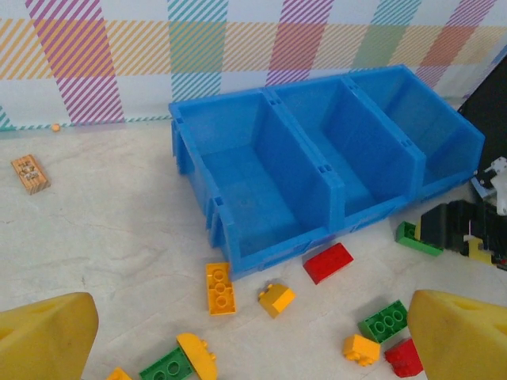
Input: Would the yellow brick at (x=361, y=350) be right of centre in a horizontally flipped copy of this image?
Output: No
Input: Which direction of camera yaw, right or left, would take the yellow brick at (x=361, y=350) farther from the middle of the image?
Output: Left
